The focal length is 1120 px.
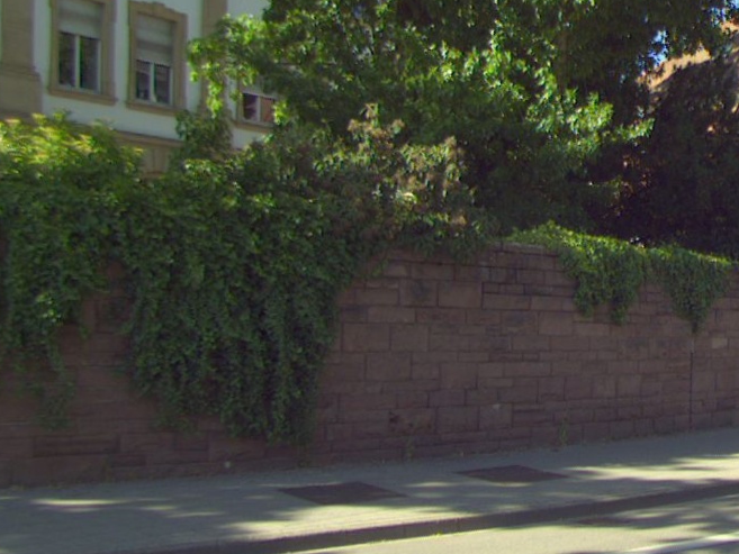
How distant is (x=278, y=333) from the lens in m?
11.1

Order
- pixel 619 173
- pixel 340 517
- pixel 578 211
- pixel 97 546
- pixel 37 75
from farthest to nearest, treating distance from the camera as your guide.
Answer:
pixel 37 75, pixel 619 173, pixel 578 211, pixel 340 517, pixel 97 546

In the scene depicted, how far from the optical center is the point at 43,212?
410 inches

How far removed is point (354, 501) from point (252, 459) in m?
1.92

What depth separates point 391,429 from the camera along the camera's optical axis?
12.2 metres

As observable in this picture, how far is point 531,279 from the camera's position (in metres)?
13.3

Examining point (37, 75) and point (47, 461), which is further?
point (37, 75)

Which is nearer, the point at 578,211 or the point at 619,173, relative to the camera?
the point at 578,211

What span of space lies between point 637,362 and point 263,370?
5.64 meters

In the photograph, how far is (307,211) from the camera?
11.5m

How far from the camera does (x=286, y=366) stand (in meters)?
11.1

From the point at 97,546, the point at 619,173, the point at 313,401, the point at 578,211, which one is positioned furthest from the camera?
the point at 619,173

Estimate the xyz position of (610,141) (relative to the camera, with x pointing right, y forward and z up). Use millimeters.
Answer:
(3858, 17806, 2138)

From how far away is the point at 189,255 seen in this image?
10.8 meters

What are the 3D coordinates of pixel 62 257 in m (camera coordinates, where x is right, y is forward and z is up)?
(-2.53, 10.38, 0.14)

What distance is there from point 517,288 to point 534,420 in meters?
1.57

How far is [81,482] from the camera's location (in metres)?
10.6

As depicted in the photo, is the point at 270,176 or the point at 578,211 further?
the point at 578,211

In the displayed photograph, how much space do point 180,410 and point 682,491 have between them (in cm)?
482

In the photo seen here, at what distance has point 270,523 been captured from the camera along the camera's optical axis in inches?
350

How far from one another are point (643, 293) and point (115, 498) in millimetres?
7633

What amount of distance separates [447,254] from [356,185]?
4.51 ft

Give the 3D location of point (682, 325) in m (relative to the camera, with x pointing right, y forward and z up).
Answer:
(4.33, 15.10, -0.64)
